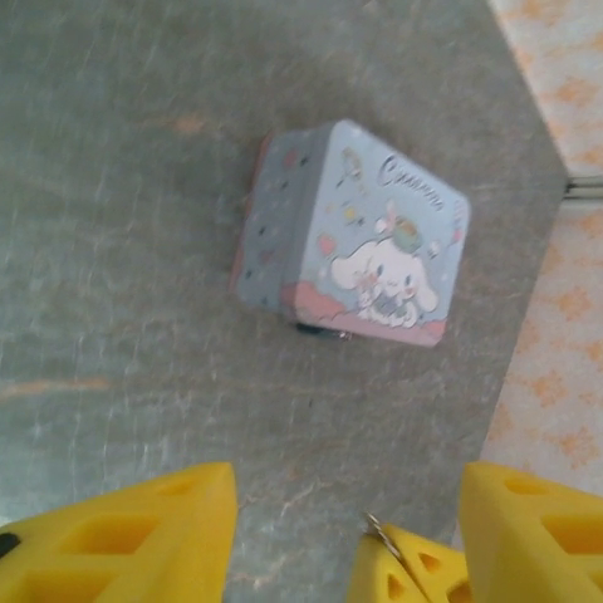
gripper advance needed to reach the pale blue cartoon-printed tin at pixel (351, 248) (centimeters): 23.8
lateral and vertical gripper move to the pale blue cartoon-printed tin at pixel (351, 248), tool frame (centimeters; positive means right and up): (0.2, -3.7)
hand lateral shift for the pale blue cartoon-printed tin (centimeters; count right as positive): 0.2
